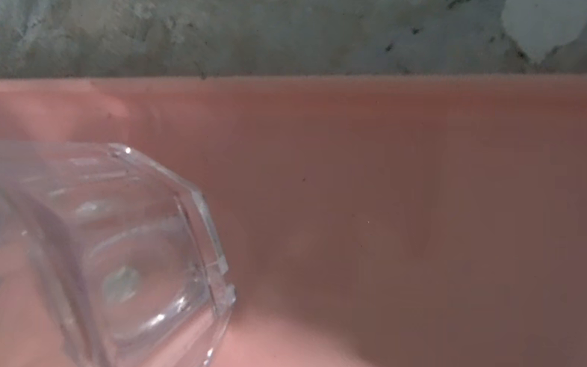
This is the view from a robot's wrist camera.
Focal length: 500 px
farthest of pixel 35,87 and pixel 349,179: Pixel 35,87
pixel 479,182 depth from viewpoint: 4.2 inches
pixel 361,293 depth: 4.6 inches
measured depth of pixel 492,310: 4.3 inches
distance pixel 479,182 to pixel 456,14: 1.2 inches
